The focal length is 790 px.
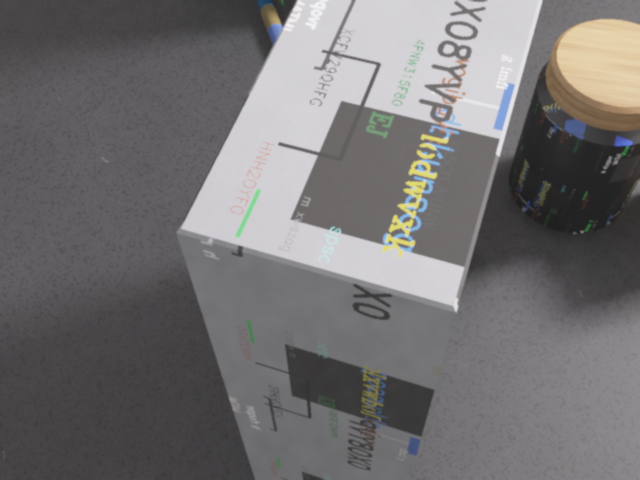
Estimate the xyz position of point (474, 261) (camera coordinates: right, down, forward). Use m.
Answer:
(0.079, 0.011, 0.401)

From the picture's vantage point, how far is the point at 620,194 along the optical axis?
1.243 ft

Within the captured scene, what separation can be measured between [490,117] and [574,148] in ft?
0.643

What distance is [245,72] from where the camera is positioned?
0.475 meters

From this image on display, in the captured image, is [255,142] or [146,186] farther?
[146,186]

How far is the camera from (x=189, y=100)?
1.523 ft

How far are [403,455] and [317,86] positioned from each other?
11.1 centimetres

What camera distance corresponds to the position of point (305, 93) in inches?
6.96

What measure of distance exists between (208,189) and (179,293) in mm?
240

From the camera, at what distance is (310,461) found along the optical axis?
0.862ft

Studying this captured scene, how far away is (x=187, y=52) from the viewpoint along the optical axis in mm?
485

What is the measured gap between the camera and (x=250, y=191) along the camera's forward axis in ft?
0.533

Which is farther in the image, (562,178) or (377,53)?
(562,178)

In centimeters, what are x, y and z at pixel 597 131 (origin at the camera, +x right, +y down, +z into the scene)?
(12.1, -4.7, 34.3)

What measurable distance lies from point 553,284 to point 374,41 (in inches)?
9.56

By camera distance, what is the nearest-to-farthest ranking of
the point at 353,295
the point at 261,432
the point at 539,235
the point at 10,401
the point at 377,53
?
the point at 353,295, the point at 377,53, the point at 261,432, the point at 10,401, the point at 539,235

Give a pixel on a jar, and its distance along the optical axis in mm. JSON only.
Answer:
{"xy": [582, 130], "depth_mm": 345}

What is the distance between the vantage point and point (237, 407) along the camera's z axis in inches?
9.46
